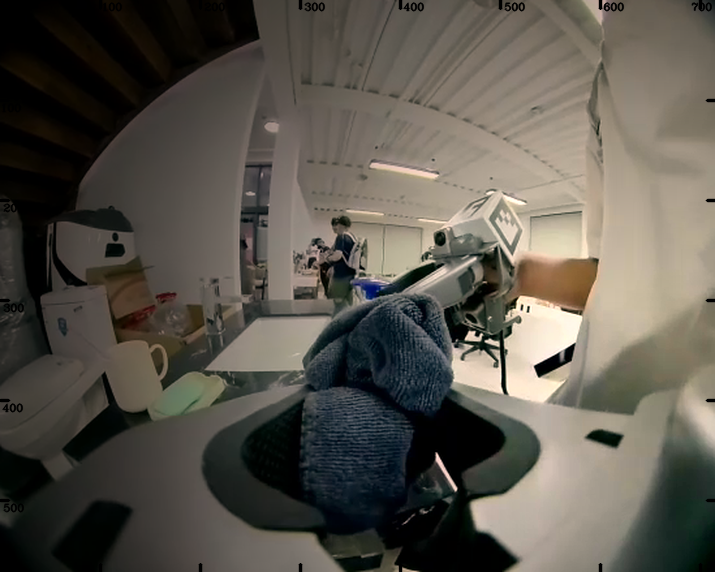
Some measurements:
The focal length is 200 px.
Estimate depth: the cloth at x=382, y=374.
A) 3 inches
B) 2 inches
A) 3 inches
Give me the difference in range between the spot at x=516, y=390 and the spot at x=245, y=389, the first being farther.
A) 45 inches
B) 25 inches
A) 45 inches
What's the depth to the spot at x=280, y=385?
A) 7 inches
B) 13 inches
B) 13 inches
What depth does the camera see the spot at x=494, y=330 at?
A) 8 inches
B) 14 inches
A) 8 inches
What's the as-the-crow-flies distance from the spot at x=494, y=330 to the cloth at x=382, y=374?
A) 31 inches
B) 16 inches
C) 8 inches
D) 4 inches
C) 8 inches
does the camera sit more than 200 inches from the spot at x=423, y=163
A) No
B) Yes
A) No
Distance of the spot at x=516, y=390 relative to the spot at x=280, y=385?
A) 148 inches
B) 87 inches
B) 87 inches
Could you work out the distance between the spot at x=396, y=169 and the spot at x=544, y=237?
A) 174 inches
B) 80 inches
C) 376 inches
A) 174 inches
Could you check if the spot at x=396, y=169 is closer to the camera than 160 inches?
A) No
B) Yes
B) Yes
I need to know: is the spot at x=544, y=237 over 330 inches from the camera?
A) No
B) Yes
A) No
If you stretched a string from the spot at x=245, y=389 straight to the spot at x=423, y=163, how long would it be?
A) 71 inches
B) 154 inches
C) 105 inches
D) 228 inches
B) 154 inches
